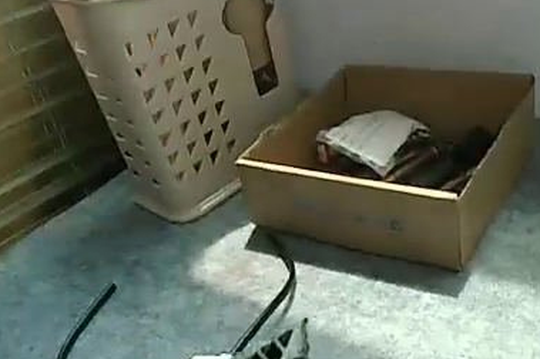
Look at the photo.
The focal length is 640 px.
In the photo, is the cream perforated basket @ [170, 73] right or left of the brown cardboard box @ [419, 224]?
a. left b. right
a. left
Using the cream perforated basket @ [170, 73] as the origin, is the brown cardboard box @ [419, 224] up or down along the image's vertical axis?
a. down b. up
a. down
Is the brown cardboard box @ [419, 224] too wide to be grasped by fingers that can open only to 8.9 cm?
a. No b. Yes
b. Yes
